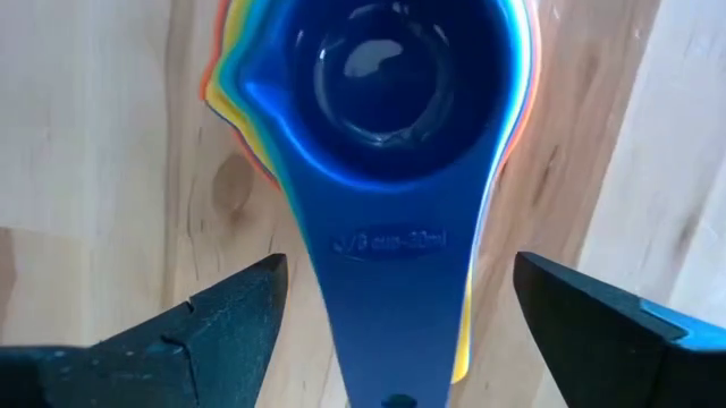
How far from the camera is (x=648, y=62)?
14.3 cm

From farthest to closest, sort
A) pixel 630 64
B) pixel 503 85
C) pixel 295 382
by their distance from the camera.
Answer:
pixel 295 382, pixel 630 64, pixel 503 85

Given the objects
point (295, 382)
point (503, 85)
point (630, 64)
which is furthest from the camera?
point (295, 382)

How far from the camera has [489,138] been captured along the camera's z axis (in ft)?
0.271

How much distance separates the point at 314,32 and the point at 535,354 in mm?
165

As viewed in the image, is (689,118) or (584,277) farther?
(689,118)

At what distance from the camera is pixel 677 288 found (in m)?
0.161

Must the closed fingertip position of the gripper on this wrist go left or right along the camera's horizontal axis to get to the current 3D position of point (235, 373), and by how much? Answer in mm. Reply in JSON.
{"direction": "left", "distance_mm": 38}

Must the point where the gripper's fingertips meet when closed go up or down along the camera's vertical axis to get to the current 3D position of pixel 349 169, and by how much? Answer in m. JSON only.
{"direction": "up", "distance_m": 0.027}

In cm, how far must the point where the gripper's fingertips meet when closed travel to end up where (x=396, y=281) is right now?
1.9

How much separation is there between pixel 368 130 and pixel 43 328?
0.196 m

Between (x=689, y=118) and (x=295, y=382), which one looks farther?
(x=295, y=382)

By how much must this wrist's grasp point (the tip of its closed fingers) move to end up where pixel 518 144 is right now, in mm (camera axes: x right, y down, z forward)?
(51, -44, 42)

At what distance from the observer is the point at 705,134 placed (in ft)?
0.483

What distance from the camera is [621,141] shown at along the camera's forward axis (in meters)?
0.149

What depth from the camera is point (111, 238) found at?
0.546ft

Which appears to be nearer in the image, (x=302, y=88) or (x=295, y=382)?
(x=302, y=88)

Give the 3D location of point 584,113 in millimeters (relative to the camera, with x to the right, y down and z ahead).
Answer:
(87, -37, 148)

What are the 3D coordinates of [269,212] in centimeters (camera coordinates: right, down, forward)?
(-4.4, 0.3, 16.1)

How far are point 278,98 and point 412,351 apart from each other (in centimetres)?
7.4

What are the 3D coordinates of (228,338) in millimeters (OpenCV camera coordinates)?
(-27, 26, 70)

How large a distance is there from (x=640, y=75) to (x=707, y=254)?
83 millimetres

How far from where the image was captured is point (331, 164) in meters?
0.086

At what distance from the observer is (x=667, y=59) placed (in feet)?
0.467

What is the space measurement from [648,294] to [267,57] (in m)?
0.182

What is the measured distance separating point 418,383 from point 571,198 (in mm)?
102

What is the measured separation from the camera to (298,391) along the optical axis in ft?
0.586
